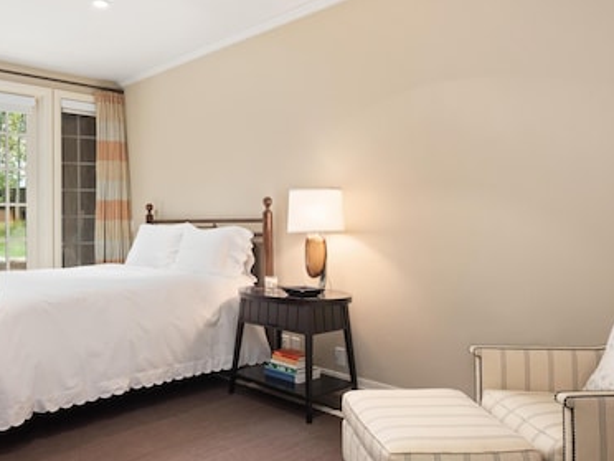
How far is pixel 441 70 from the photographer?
3126 millimetres

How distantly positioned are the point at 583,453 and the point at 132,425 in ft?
6.87

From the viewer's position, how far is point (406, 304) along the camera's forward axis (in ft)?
10.8

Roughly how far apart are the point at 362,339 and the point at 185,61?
9.27 ft

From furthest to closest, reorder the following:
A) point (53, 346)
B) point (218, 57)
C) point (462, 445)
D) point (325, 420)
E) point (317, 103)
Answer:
point (218, 57) > point (317, 103) > point (325, 420) > point (53, 346) > point (462, 445)

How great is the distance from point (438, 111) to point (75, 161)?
3.59m

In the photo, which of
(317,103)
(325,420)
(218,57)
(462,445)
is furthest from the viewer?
(218,57)

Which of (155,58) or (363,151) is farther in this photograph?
(155,58)

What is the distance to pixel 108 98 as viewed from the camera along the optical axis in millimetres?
5220

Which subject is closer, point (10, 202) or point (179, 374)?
point (179, 374)

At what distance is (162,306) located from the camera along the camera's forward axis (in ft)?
10.5

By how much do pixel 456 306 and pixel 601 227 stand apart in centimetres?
80

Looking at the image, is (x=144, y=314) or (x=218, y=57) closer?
(x=144, y=314)

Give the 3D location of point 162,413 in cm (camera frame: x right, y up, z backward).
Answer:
(-84, -106, -306)

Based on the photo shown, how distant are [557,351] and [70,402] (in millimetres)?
2295

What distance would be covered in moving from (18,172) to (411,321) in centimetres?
375

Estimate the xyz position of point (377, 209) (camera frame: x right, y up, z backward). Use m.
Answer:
(0.41, 0.13, -3.42)

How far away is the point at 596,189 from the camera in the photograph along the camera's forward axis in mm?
2668

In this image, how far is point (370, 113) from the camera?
11.3ft

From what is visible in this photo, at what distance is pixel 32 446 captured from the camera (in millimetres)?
2530

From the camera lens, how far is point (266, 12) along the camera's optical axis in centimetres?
377

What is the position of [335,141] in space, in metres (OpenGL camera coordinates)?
(0.17, 0.59, -3.62)

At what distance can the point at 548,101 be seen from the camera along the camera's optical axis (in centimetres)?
279
